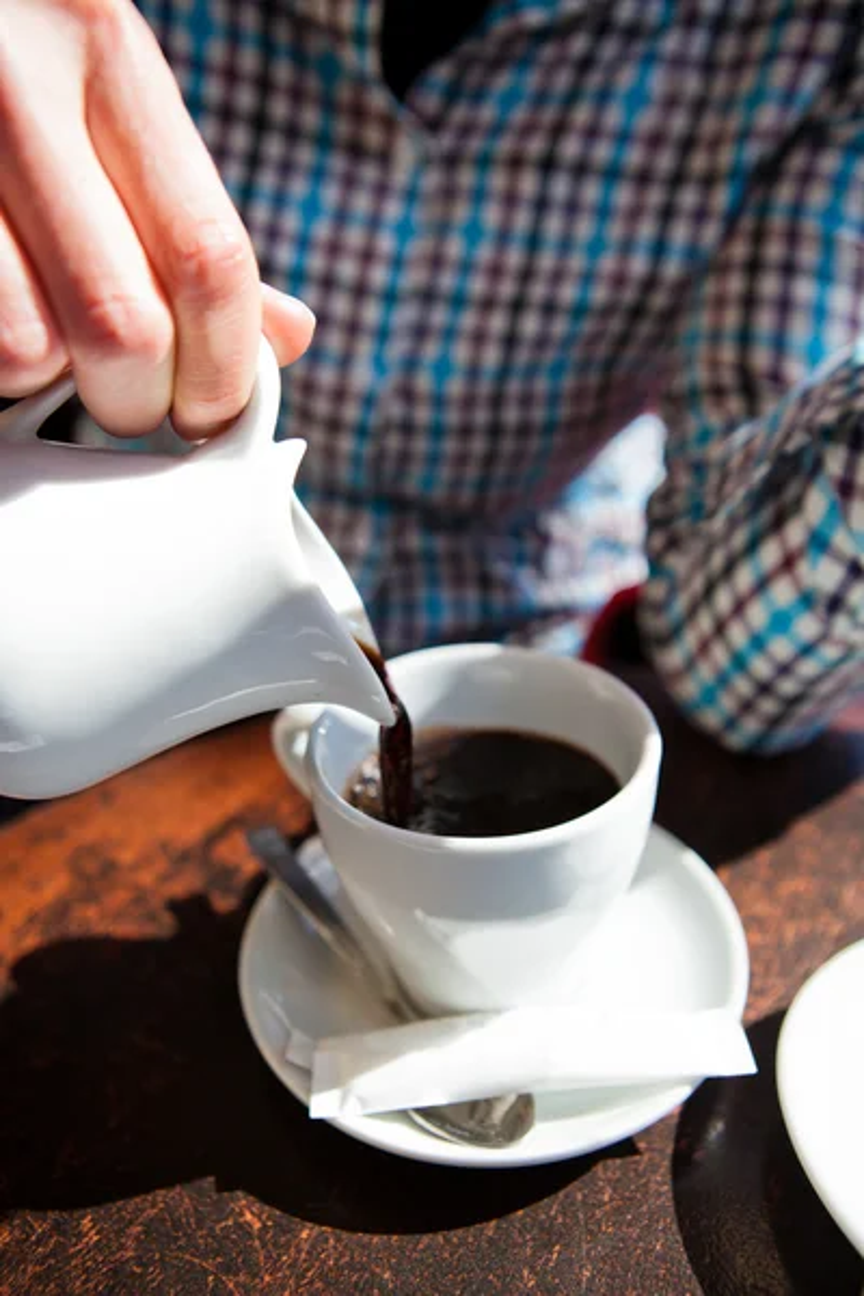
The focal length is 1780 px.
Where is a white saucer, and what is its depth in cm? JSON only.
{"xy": [625, 970], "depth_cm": 48.8}
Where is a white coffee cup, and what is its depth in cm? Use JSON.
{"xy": [487, 882], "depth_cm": 43.3}
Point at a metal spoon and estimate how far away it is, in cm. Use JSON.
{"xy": [387, 990], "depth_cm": 49.3}
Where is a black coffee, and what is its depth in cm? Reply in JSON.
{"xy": [482, 783], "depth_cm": 50.3}
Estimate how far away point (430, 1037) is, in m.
0.454
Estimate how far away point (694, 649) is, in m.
0.608
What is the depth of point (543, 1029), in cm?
45.1
